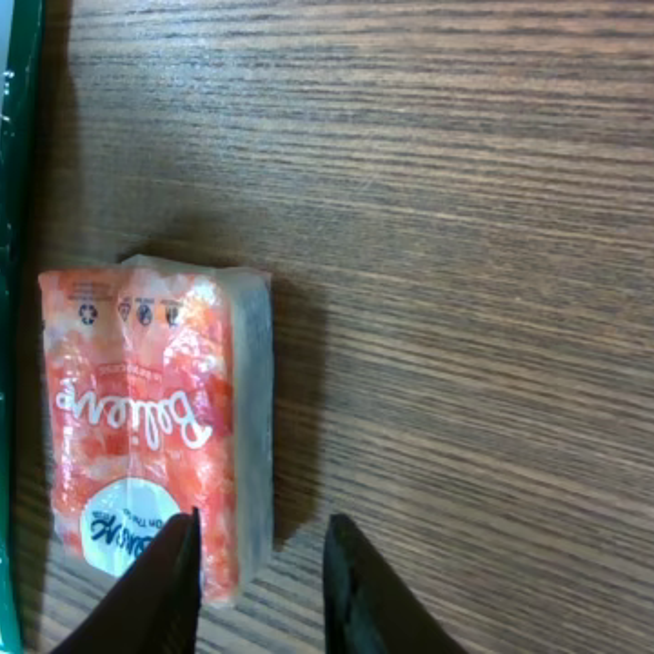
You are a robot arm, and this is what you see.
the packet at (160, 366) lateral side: left
